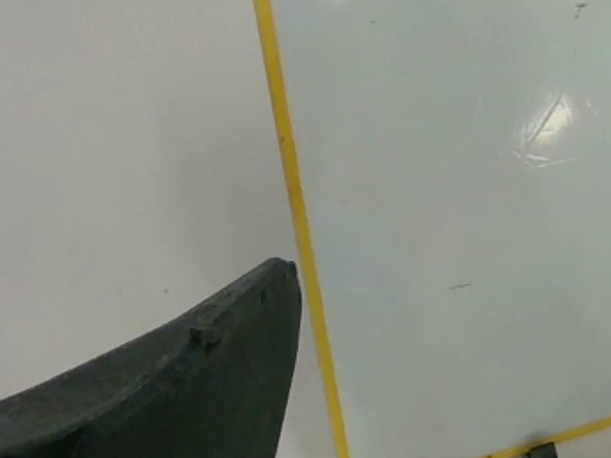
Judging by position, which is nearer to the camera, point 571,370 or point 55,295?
point 571,370

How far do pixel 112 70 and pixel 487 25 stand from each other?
34.9cm

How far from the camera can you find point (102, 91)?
57.9 centimetres

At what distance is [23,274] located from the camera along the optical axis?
50.9cm

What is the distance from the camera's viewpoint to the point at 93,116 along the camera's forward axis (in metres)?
0.568

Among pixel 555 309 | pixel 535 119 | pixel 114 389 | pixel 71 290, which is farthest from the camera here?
pixel 71 290

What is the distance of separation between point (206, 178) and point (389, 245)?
8.62 inches

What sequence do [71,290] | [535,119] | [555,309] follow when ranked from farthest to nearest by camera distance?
[71,290] → [555,309] → [535,119]

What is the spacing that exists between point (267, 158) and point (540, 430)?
259 mm

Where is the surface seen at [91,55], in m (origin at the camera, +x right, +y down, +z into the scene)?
(-0.150, -0.127, 0.597)

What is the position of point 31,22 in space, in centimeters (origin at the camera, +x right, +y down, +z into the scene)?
(-19.7, -15.5, 61.8)

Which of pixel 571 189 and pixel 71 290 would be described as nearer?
pixel 571 189

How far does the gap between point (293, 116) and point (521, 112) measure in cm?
9.9

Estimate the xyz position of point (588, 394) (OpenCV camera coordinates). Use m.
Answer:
(0.150, 0.090, 0.393)

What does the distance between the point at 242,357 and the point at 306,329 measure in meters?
0.344

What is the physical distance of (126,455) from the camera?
8.5 centimetres

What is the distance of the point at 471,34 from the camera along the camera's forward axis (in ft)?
1.024

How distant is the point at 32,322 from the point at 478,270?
0.892 ft

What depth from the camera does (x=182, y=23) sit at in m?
0.610

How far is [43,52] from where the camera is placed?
0.602 metres

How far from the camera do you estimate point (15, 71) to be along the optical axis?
592 mm

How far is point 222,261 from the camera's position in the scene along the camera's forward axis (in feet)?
1.648

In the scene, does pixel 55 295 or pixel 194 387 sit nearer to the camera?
pixel 194 387
